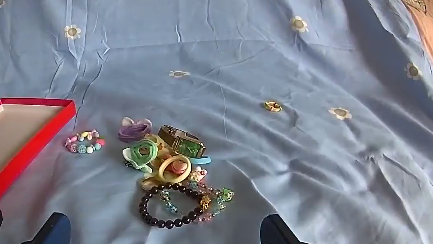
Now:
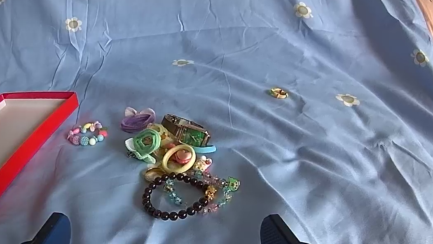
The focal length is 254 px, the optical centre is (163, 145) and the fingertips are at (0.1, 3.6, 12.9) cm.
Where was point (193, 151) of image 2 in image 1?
[188, 162]
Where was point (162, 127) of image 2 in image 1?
[159, 138]
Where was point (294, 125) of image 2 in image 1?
[287, 138]
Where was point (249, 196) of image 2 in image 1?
[243, 206]
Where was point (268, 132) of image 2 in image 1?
[262, 145]
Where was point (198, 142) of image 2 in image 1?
[193, 153]
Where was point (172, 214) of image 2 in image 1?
[167, 222]
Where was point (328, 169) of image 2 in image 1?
[319, 181]
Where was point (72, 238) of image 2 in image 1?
[71, 240]
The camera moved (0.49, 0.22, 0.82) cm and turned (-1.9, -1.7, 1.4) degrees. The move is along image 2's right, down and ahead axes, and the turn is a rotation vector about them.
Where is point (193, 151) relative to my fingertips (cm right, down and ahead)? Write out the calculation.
Match in image 1: (188, 162)
Lens distortion: small
With the camera's turn undone = (188, 162) rotated by (1.9, 1.7, -1.4) degrees = (196, 153)
Parallax in x = 196 - 193 = 3 px, too small to triangulate
Estimated depth: about 26.7 cm
Right of the camera = (x - centre x) * depth / focal length = (193 - 163) * 26.7 / 254 = 3.2 cm
Down from the camera = (y - centre y) * depth / focal length = (151 - 145) * 26.7 / 254 = 0.6 cm
Offset = (right, down, depth) - fingertips = (3.2, 0.6, 26.7) - (0.1, 3.6, 12.9) = (3.1, -3.0, 13.8) cm
Between the fingers? no
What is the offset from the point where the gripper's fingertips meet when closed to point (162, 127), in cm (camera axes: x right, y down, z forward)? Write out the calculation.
Match in image 1: (159, 138)
Lens distortion: small
With the camera's turn undone = (159, 138) rotated by (1.9, 1.7, -1.4) degrees = (166, 130)
Parallax in x = 166 - 162 = 4 px, too small to triangulate
Estimated depth: about 29.5 cm
Right of the camera = (x - centre x) * depth / focal length = (162 - 163) * 29.5 / 254 = -0.1 cm
Down from the camera = (y - centre y) * depth / focal length = (127 - 145) * 29.5 / 254 = -2.1 cm
Offset = (right, down, depth) - fingertips = (-0.1, -2.1, 29.5) - (0.1, 3.6, 12.9) = (-0.2, -5.7, 16.6) cm
Between the fingers? no
